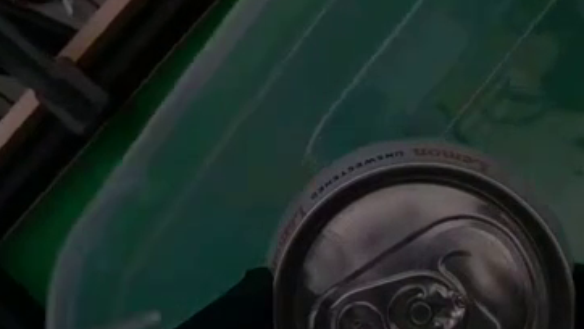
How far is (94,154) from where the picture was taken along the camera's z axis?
0.899 ft

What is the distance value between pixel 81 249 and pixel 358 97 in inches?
6.14

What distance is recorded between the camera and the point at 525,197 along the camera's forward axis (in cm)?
9.0

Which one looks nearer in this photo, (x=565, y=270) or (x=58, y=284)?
(x=565, y=270)

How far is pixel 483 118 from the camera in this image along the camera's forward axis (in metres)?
0.228

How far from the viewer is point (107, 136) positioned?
0.273m

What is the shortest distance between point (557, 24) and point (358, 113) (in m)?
0.096

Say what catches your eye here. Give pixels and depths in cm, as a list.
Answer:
- soda can (421,310): 9.1 cm

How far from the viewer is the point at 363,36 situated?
24.3 cm

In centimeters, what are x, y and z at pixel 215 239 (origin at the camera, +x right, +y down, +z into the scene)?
(-3.6, 3.6, 25.6)

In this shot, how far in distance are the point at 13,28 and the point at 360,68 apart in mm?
163

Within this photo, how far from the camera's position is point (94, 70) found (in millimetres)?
269

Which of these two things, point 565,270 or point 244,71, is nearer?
point 565,270

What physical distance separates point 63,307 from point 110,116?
9.7 cm

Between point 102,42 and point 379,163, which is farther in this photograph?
point 102,42

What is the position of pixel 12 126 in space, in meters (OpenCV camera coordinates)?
(-0.134, -0.018, 0.273)

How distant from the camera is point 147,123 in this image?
0.268 meters

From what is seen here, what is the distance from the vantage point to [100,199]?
270 millimetres
